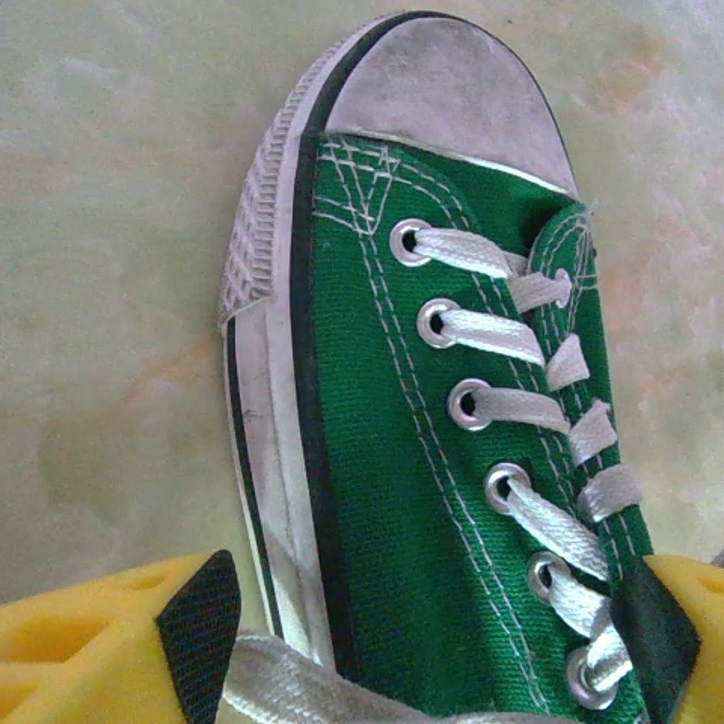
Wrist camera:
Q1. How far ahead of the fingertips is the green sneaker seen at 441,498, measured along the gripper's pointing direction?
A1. 1.3 cm

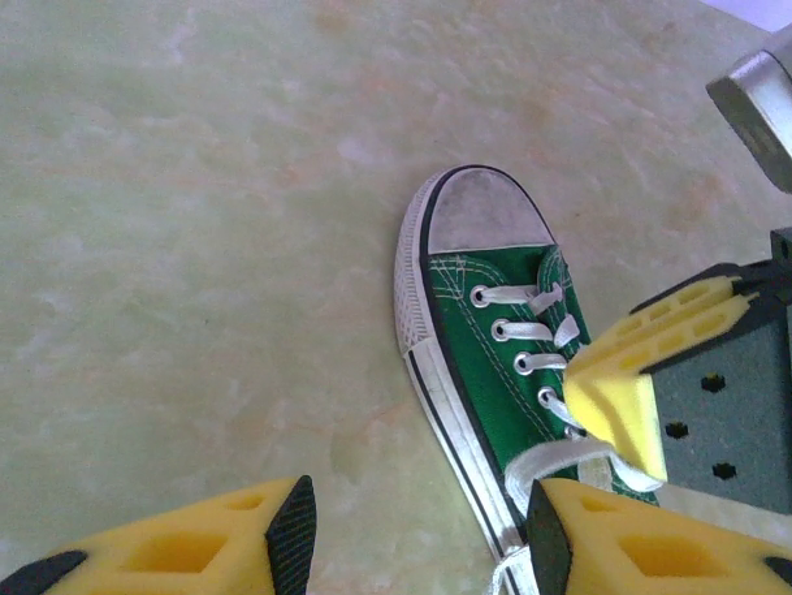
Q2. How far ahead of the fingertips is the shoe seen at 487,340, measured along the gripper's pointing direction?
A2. 11.8 cm

